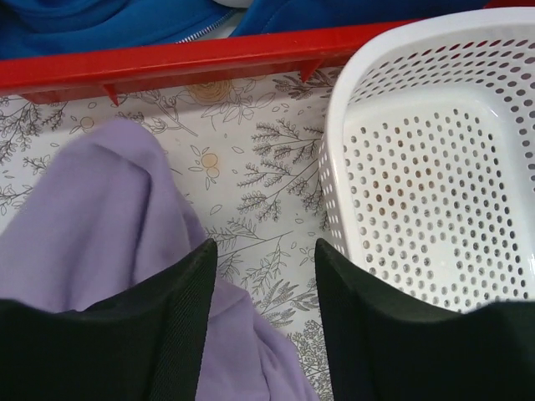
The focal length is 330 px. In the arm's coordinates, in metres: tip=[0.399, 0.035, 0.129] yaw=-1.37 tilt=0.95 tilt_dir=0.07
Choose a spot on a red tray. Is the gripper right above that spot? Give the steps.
Red tray: at (80, 75)
Going straight down, the gripper lands at: (239, 237)
Error right in the picture ≈ -0.093 m
Error up in the picture ≈ 0.087 m
Picture right, in the arm's axes = (cos(yaw), sin(yaw)) = (cos(-1.37), sin(-1.37)) = (0.199, -0.980)
Picture up, in the arm's axes = (-sin(yaw), cos(yaw)) = (0.980, 0.199)
Move = error right × picture right + error up × picture up = -0.093 × (0.199, -0.980) + 0.087 × (0.980, 0.199) = (0.067, 0.108) m
Target = tip + move = (0.399, 0.035) + (0.067, 0.108) = (0.466, 0.143) m
Length of the move = √(0.067² + 0.108²) = 0.127 m
Lined up (within 0.02 m)? 0.127 ≥ 0.02, so no
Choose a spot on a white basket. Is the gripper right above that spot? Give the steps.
White basket: at (428, 148)
Going straight down, the gripper lands at: (239, 237)
Error right in the picture ≈ 0.169 m
Error up in the picture ≈ 0.080 m
Picture right, in the arm's axes = (cos(yaw), sin(yaw)) = (cos(-1.37), sin(-1.37)) = (0.199, -0.980)
Picture up, in the arm's axes = (-sin(yaw), cos(yaw)) = (0.980, 0.199)
Move = error right × picture right + error up × picture up = 0.169 × (0.199, -0.980) + 0.080 × (0.980, 0.199) = (0.112, -0.150) m
Target = tip + move = (0.399, 0.035) + (0.112, -0.150) = (0.511, -0.115) m
Length of the move = √(0.112² + (-0.150)²) = 0.187 m
Lined up (within 0.02 m)? 0.187 ≥ 0.02, so no
